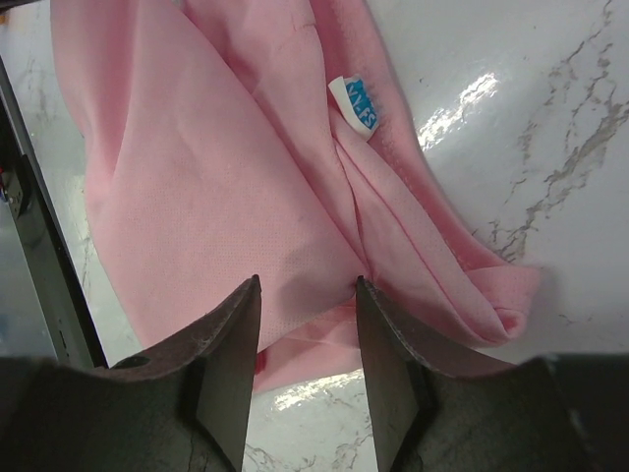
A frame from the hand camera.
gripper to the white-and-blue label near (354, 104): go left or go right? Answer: Right.
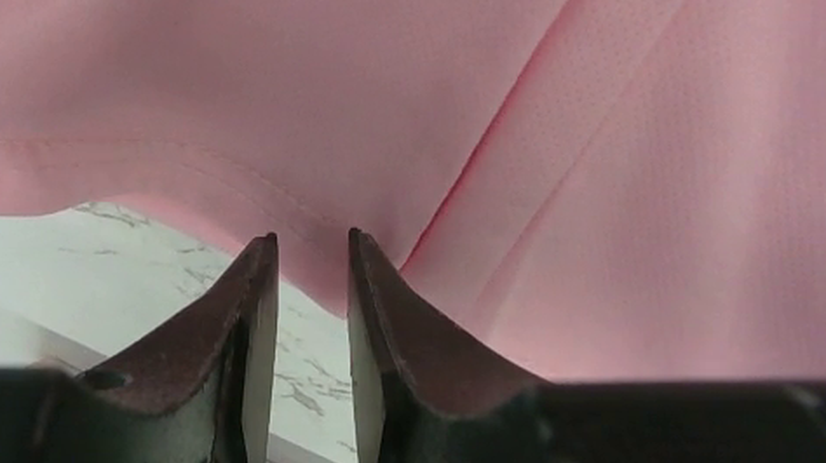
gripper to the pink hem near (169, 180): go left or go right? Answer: Left.
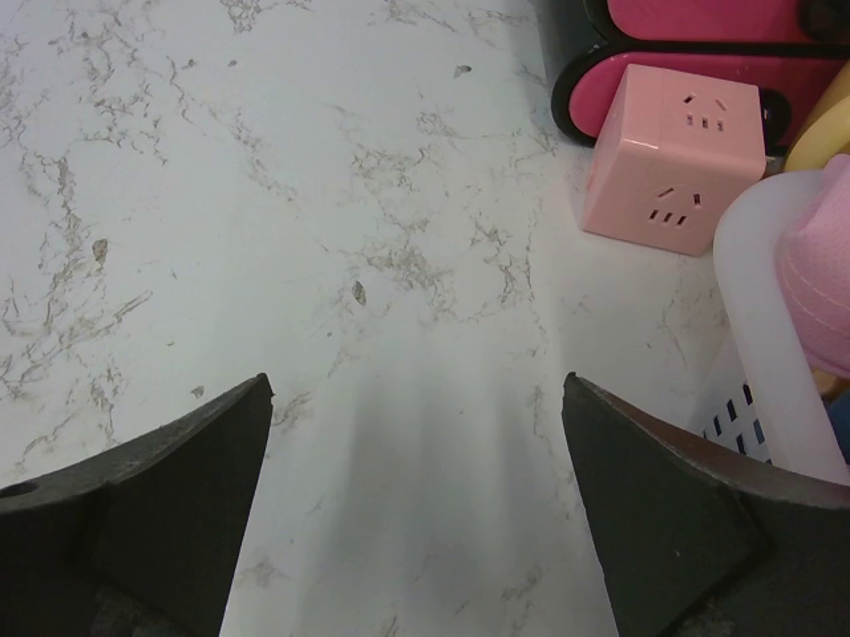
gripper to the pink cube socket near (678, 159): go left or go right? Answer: Right.
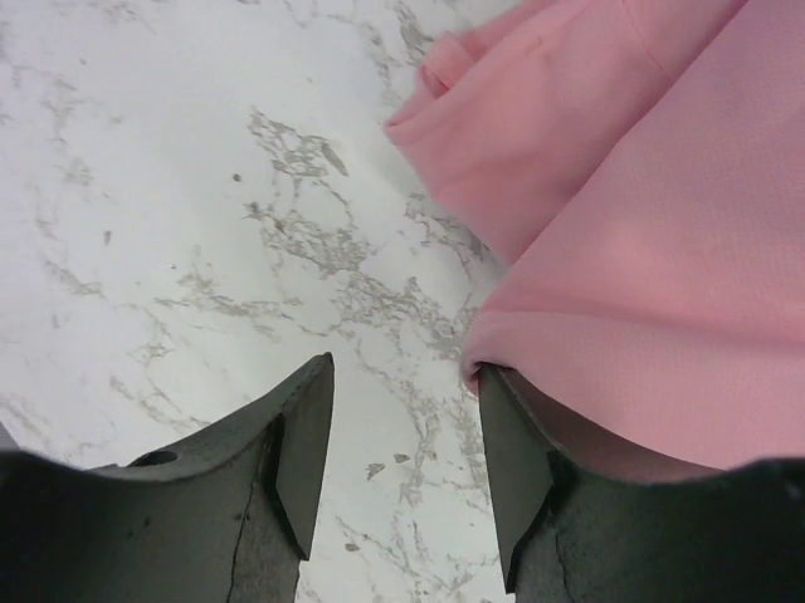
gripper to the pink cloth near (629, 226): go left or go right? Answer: Right.
